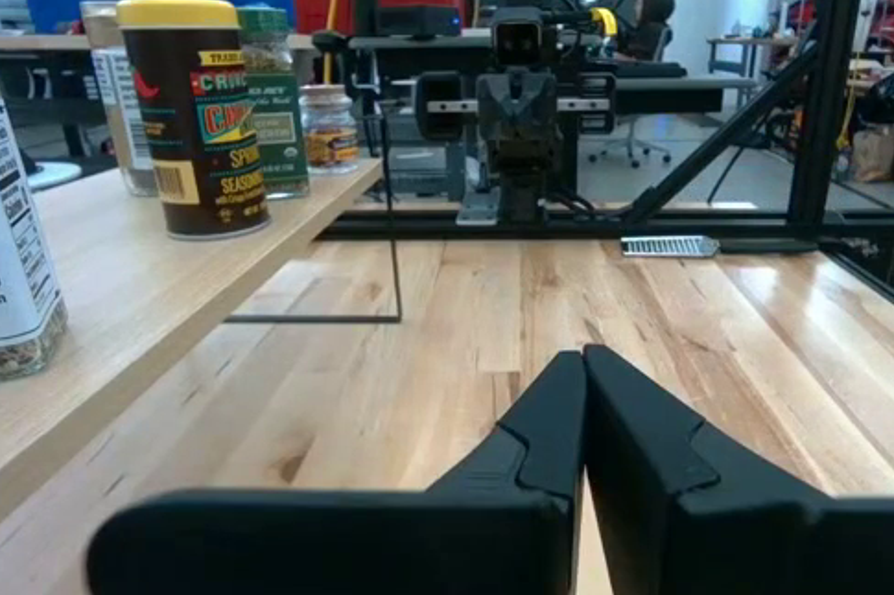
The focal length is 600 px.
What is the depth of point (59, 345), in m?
0.193
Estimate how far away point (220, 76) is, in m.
0.281
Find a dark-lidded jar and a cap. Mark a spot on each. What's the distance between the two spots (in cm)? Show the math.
Dark-lidded jar: at (273, 87), depth: about 35.3 cm
Cap: at (142, 13), depth: about 26.1 cm
Difference in the image plane: about 1.9 cm
Depth difference = 35.3 - 26.1 = 9.2 cm
Distance = sqrt(difference in the image plane^2 + depth difference^2) = sqrt(1.9^2 + 9.2^2) = 9.4 cm
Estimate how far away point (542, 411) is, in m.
0.076
